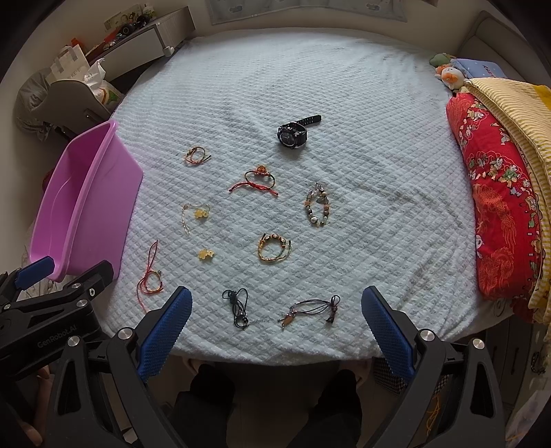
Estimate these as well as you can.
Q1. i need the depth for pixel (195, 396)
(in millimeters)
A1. Maybe 447 mm.

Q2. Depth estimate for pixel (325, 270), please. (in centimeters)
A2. That's 37.5 cm.

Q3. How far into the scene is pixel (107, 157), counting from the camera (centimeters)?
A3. 31.6 cm.

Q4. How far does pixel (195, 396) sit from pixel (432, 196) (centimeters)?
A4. ~82.3 cm

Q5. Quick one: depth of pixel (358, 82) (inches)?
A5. Looks like 21.4 in.

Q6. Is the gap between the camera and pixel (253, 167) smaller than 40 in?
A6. Yep.

